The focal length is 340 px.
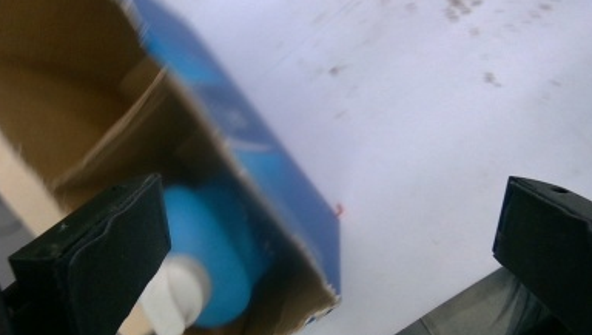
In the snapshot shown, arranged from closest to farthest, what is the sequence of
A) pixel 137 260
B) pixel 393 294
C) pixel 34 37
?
pixel 137 260, pixel 34 37, pixel 393 294

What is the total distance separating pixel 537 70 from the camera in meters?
0.30

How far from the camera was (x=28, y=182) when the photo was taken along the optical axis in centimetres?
38.7

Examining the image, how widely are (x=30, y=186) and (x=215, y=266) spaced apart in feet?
1.13

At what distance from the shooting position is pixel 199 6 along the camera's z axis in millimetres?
324

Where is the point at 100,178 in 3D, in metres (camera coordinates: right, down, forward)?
(-0.126, 0.007, 0.216)

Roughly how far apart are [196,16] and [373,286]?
1.064ft

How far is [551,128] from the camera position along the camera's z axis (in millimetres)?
310

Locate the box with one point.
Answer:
(279, 165)

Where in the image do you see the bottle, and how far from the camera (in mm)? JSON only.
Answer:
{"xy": [213, 255], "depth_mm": 171}

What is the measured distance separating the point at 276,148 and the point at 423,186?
0.490ft

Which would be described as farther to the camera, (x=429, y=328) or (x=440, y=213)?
(x=429, y=328)

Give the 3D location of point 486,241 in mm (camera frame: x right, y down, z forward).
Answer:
(190, 74, 329)

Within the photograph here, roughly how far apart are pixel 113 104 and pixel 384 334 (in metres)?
0.36

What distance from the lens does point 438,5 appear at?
30.4cm

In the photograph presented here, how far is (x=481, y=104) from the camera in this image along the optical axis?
312 mm

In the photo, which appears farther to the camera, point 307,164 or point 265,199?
point 307,164

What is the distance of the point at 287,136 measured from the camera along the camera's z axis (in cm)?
33.3

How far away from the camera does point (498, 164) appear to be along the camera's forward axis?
1.044 ft
